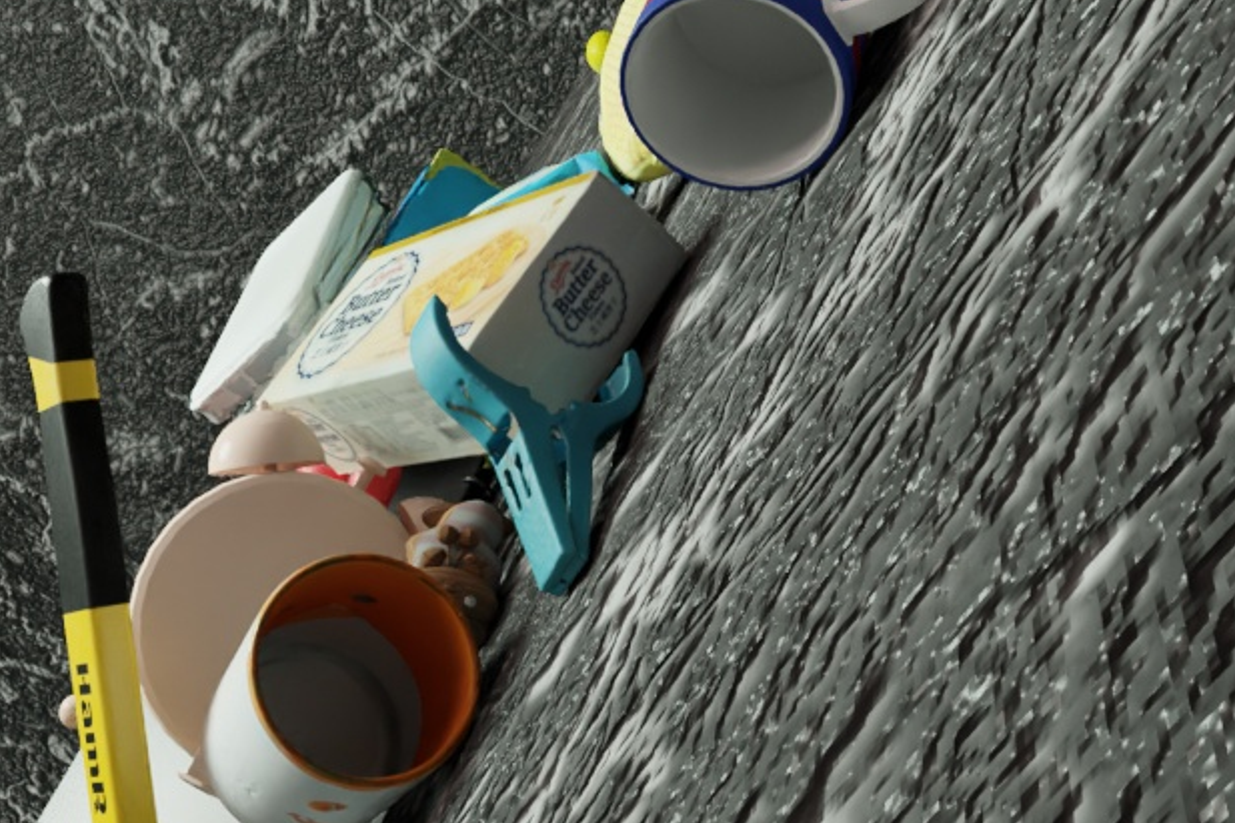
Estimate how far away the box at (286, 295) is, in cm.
100.5
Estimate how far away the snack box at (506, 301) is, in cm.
80.8
